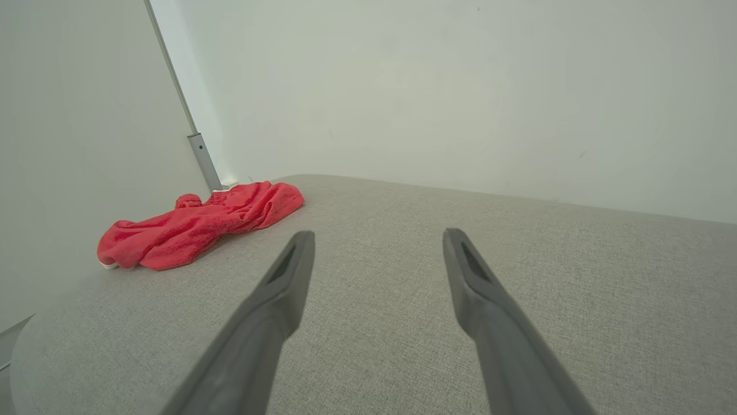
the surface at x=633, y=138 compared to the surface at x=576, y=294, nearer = surface at x=576, y=294
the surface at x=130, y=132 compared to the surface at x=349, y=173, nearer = surface at x=349, y=173
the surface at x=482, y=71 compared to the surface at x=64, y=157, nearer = surface at x=482, y=71
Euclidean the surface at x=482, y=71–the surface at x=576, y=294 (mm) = 459
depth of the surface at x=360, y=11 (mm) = 670
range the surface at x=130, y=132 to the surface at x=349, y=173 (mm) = 677
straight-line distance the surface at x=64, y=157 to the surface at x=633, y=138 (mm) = 1264
